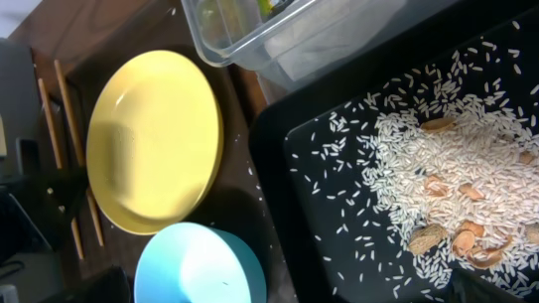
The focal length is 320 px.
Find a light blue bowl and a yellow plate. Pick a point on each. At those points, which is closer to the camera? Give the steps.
Light blue bowl: pixel (201, 282), depth ≈ 29.8 cm
Yellow plate: pixel (154, 137), depth ≈ 33.6 cm
Comparison: 29.8 < 33.6
Closer: light blue bowl
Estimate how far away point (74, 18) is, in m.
0.42
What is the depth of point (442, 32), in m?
0.20
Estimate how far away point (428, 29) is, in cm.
19.9
